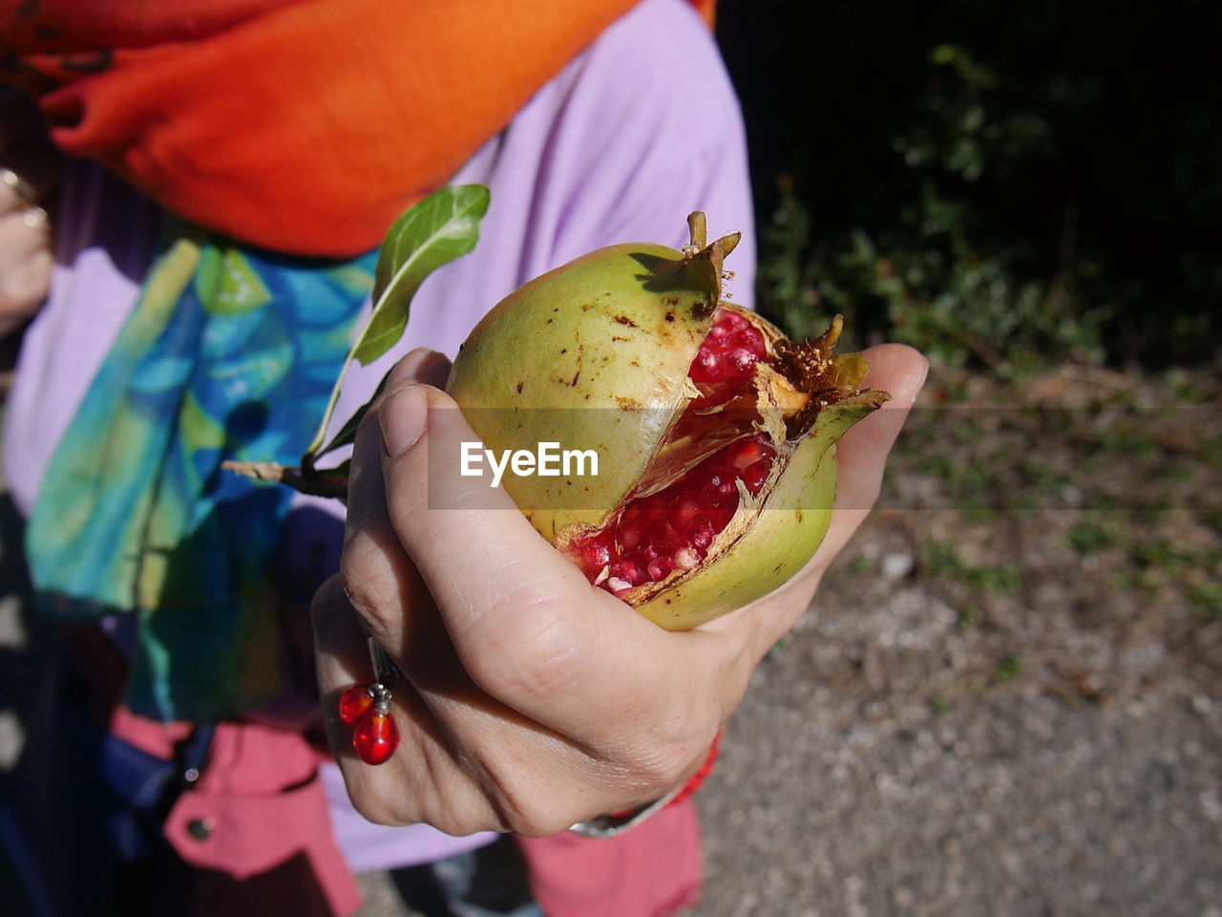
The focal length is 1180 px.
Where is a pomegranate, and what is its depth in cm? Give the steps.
Position in the image: (664, 426)
Edges: (511, 293), (811, 554)
Size in the image = √((811 - 511)² + (554 - 293)²) = 398 px
Physical size ≈ 8.2 cm
Depth = focal length × physical size / size in the image = 1180 × 8.2 / 398 = 24.3 cm
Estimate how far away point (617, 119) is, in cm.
31.9
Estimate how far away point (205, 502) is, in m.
0.333
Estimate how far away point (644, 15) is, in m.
0.328
